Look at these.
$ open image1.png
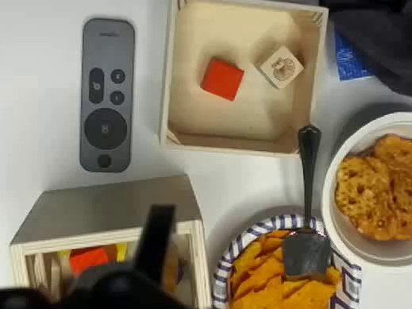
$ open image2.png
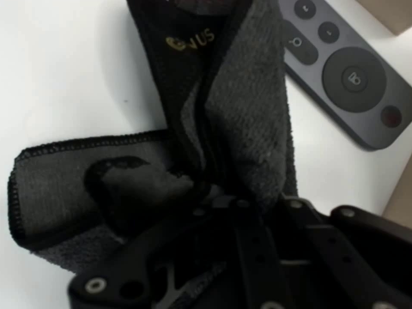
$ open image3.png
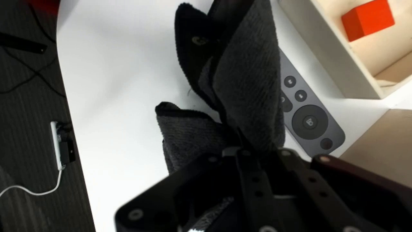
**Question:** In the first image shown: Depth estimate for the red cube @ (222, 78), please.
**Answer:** 20.6 in

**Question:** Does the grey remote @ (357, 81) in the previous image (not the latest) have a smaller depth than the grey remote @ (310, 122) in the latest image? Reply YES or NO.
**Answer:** YES

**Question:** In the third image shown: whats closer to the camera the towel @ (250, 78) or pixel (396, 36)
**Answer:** the towel @ (250, 78)

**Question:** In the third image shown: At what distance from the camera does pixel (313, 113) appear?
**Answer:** 10.3 in

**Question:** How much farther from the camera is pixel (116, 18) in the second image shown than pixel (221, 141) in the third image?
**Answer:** 1.3 in

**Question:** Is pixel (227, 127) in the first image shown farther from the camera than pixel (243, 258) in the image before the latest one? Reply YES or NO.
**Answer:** YES

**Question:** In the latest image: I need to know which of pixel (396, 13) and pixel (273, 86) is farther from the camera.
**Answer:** pixel (396, 13)

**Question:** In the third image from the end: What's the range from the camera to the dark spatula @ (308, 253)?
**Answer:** 22.0 in

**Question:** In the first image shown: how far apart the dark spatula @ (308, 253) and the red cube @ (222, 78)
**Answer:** 7.4 in

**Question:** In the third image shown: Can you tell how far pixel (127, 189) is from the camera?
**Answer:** 11.7 in

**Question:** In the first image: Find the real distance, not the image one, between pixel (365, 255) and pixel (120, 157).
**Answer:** 10.0 in

